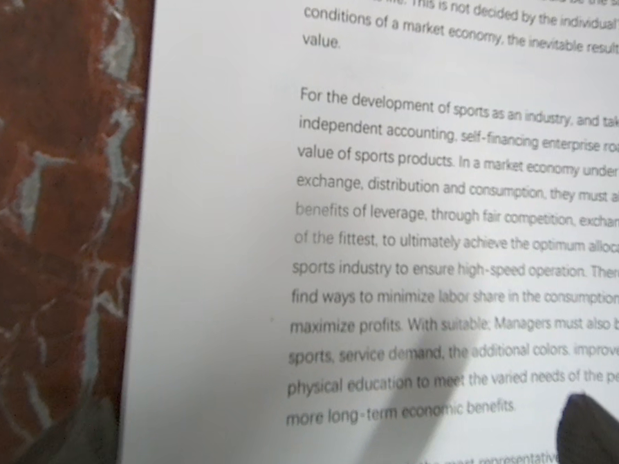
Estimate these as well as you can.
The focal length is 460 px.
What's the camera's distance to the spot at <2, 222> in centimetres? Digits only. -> 10.2
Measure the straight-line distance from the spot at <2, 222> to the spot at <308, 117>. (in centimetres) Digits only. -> 6.9
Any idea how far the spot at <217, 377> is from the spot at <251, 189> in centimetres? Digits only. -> 4.0
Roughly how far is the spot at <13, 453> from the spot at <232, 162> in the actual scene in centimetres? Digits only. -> 7.2
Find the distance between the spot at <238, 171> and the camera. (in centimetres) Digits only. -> 10.9
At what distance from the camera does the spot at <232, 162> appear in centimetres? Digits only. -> 10.9
